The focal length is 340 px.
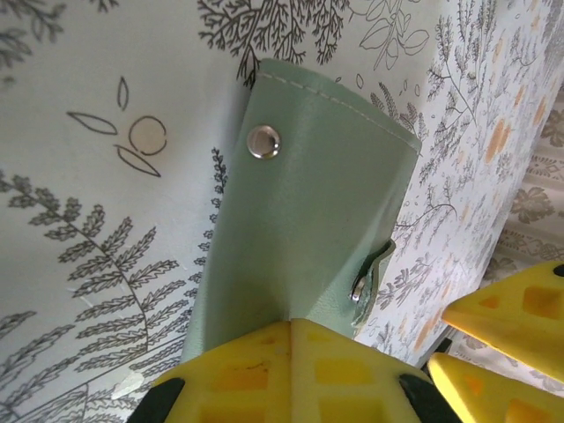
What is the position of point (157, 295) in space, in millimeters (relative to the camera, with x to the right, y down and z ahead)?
(-29, 19, 77)

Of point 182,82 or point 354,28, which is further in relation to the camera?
point 354,28

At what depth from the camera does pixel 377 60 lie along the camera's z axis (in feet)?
0.369

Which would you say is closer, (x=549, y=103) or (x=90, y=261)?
(x=90, y=261)

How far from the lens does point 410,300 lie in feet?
0.858

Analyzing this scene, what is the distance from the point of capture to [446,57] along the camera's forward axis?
15.5 centimetres

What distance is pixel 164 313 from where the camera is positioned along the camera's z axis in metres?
0.081

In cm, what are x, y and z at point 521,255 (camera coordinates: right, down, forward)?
(44.3, 8.1, 63.7)

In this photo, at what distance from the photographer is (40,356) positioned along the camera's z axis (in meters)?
0.062

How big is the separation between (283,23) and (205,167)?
37mm

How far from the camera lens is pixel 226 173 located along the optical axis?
0.080m

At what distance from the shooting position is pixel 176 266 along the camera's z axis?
7.9cm

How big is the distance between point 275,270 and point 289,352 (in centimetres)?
1.8

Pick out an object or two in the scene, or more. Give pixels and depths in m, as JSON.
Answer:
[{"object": "card holder", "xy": [308, 221], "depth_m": 0.079}]

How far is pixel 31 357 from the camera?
61mm

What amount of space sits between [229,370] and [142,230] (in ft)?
0.108

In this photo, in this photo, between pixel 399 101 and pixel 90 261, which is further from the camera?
pixel 399 101

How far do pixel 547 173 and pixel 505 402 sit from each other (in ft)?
2.139
